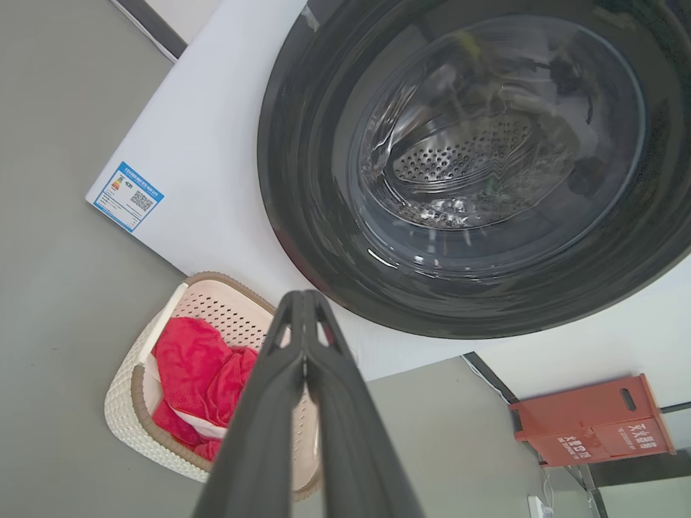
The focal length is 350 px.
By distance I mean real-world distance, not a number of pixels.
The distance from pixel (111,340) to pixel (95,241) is 16 centimeters.
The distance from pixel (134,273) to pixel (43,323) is 15 centimeters.
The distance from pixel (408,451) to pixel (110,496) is 69 centimeters.
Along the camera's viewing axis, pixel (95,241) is 50 centimeters out.
